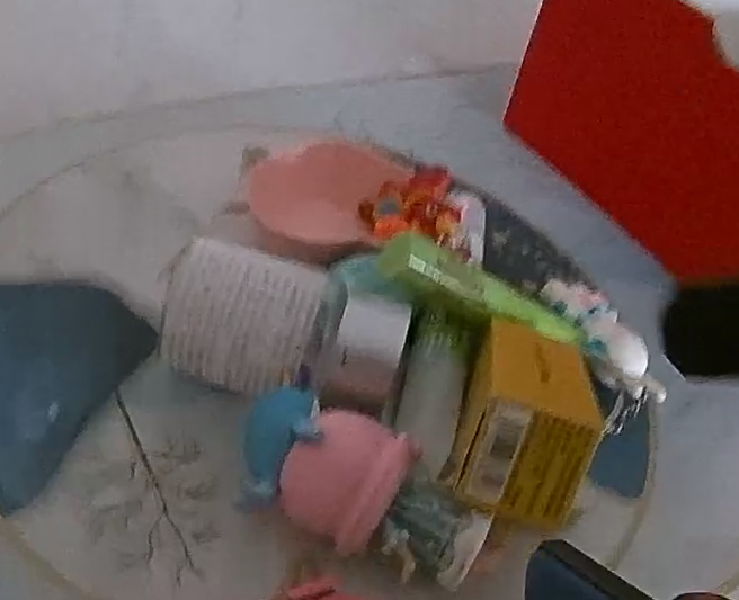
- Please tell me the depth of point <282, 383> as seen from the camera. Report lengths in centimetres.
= 23.1
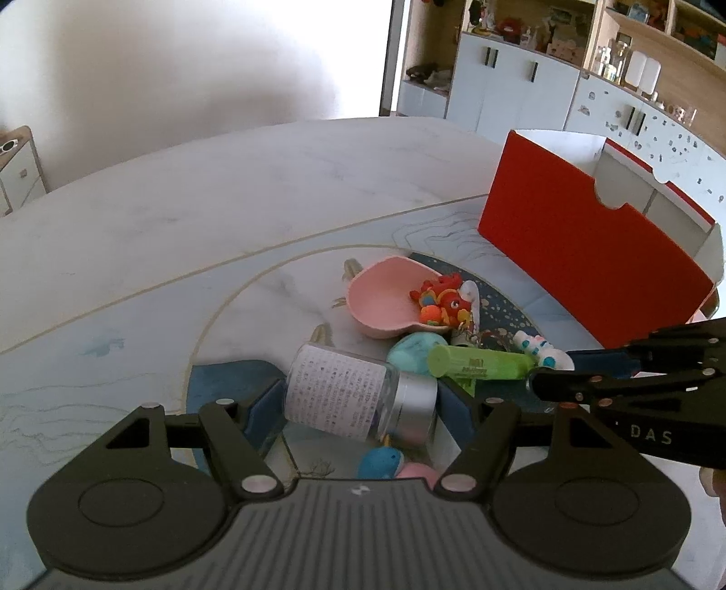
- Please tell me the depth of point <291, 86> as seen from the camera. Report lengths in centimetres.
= 98.3
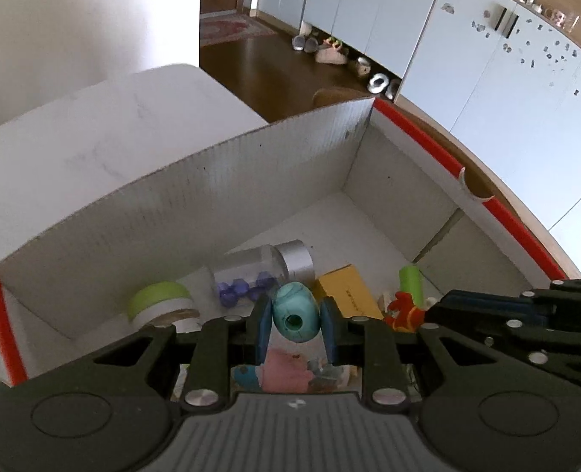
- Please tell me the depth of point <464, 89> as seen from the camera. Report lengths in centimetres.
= 138.9
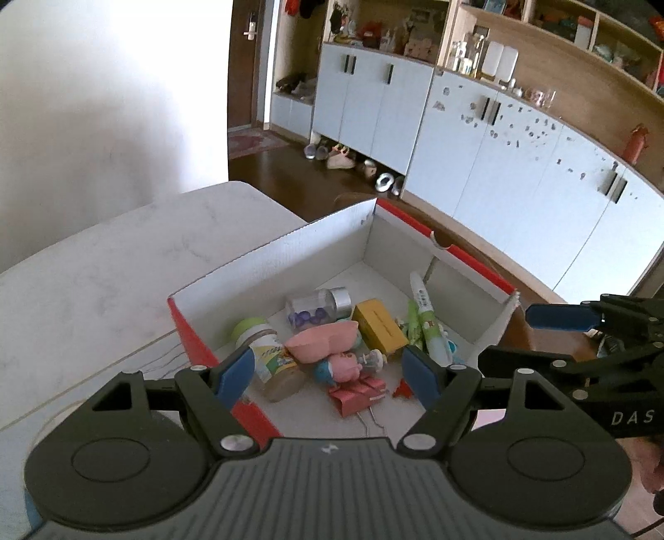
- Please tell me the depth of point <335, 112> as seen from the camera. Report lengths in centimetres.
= 216.9
